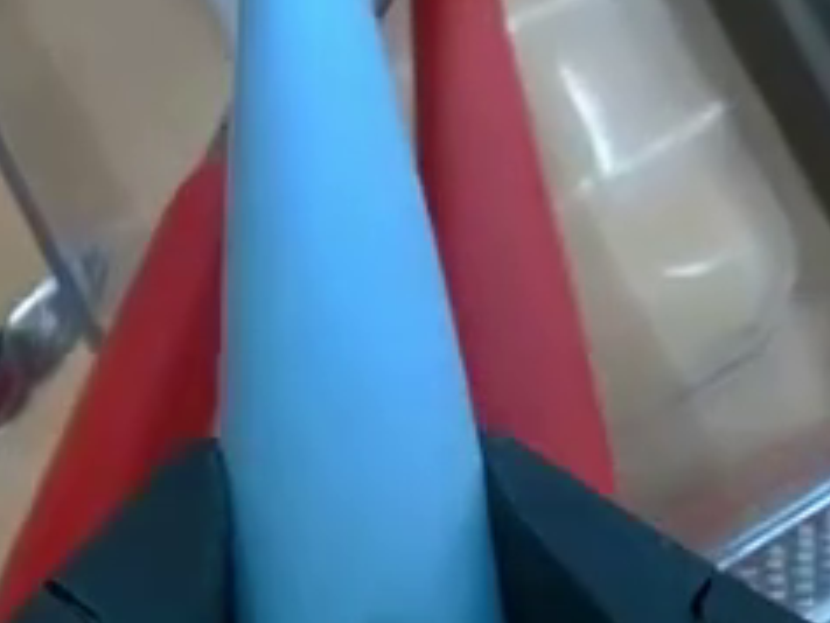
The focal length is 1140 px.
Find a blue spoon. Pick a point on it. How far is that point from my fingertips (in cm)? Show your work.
Where the fingertips would meet: pixel (365, 494), depth ≈ 10.9 cm
Blue spoon: pixel (334, 281), depth ≈ 10.3 cm
Ahead = object depth − fingertip depth = 10.3 − 10.9 = -0.6 cm
Right of the fingertips ≈ -0.3 cm
Down from the fingertips ≈ -2.0 cm
Straight-line distance = √(ahead² + right² + down²) = √((-0.6)² + (-0.3)² + (-2.0)²) = 2.1 cm
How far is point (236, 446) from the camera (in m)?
0.097
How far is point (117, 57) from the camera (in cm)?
23.6
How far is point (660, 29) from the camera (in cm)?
25.8
